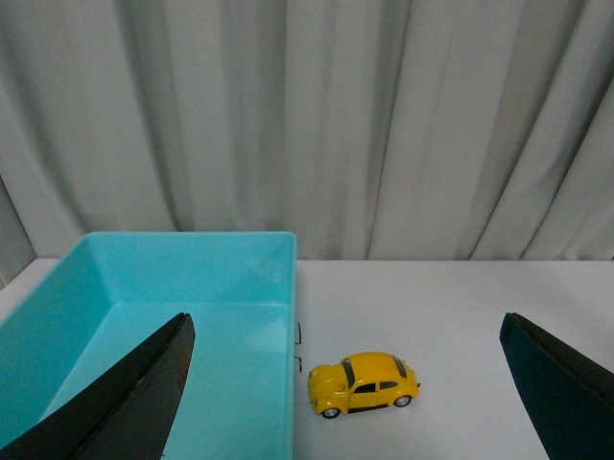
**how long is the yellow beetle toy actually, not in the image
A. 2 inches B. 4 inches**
B

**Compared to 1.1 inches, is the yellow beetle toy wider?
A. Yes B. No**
A

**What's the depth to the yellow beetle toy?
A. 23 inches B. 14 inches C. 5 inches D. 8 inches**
B

